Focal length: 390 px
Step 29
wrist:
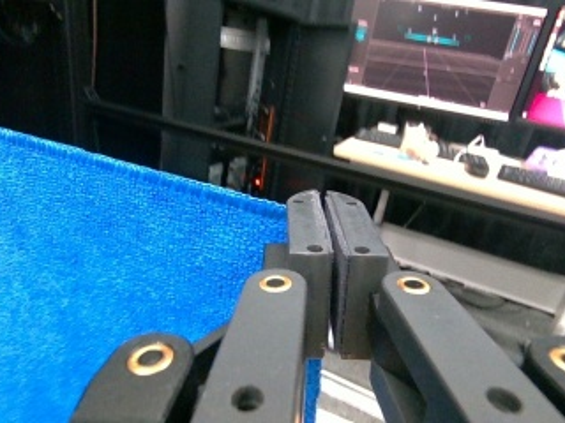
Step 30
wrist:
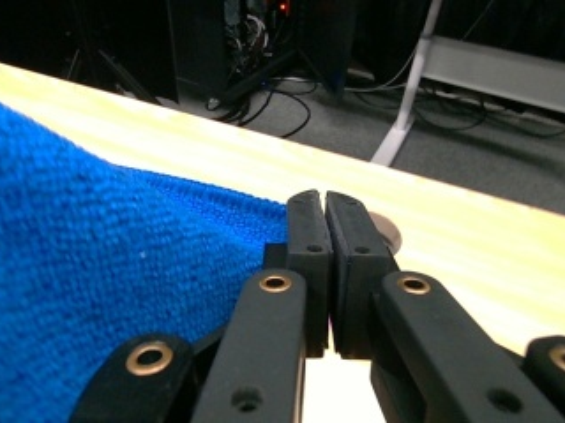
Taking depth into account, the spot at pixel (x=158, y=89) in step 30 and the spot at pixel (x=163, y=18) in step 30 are 0.280m apart.
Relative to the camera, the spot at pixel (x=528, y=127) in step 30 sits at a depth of 1.613m.
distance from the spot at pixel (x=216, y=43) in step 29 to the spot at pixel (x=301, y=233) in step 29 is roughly 1.403m
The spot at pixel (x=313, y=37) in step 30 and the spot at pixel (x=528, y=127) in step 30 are 1.006m apart.
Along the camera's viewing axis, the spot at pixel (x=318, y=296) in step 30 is 0.081m out.
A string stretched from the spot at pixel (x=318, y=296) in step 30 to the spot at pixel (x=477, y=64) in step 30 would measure 1.461m.
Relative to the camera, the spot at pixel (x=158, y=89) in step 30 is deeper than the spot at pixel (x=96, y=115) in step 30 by 1.088m.
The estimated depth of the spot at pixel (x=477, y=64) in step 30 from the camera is 1.279m.
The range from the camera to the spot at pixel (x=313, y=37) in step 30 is 1.666m.
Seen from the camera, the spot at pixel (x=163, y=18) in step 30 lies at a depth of 1.262m.
